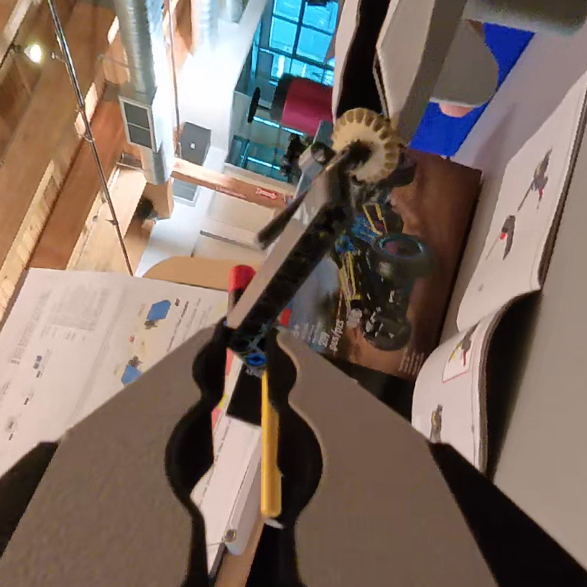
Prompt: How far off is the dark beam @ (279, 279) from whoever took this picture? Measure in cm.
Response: 13.0

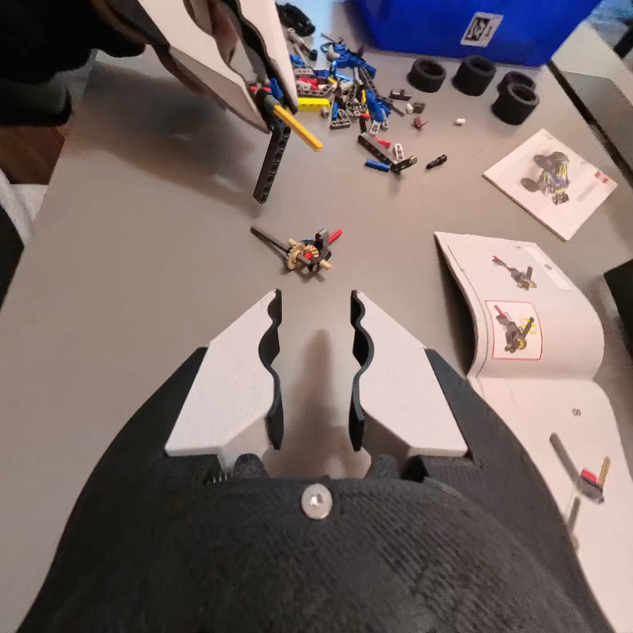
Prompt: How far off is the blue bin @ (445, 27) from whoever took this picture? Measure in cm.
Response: 33.1

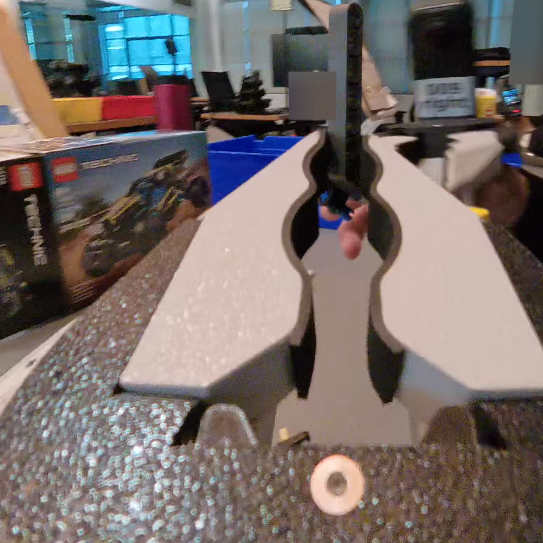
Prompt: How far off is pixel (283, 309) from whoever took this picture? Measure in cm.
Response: 8.0

